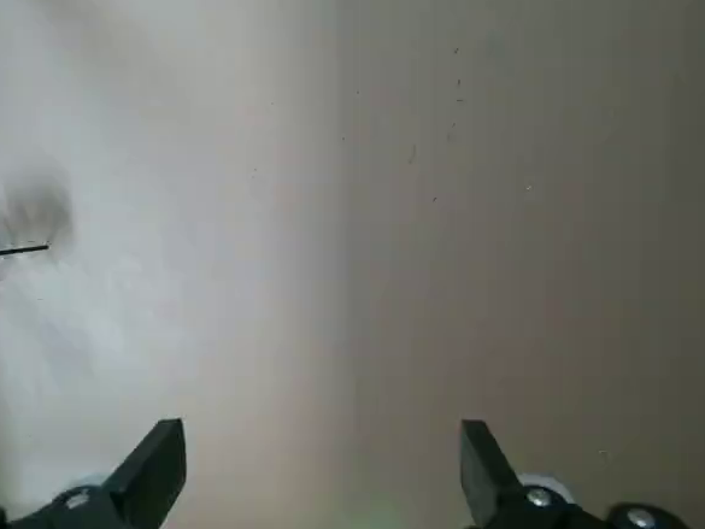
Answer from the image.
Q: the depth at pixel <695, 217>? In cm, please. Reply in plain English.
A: Somewhere near 55.3cm.
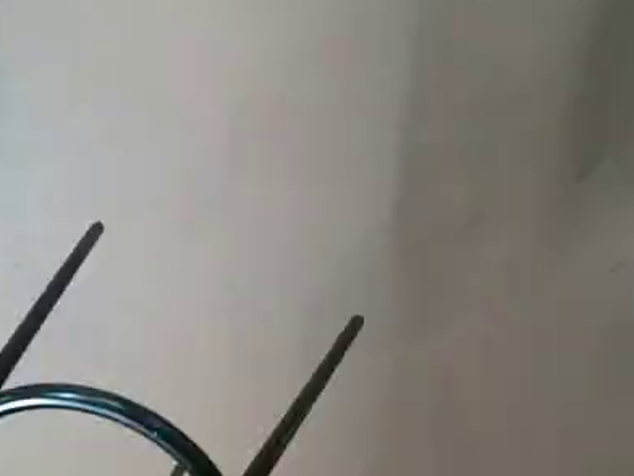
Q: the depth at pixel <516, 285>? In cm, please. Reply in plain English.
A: Somewhere near 33.7cm.
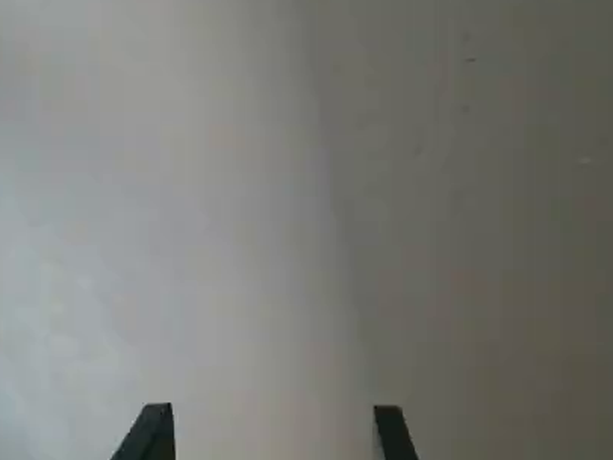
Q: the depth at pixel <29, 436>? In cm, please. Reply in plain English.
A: Somewhere near 60.3cm.
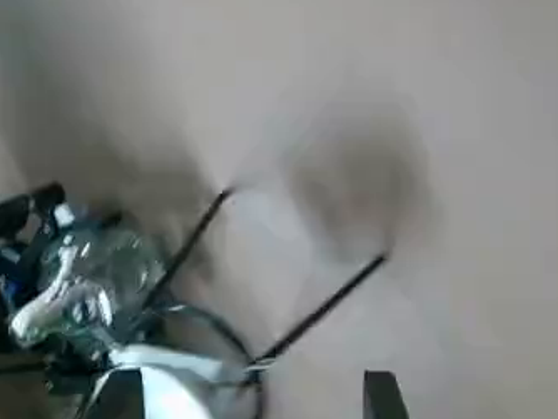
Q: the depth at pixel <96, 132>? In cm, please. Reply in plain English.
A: Somewhere near 45.3cm.
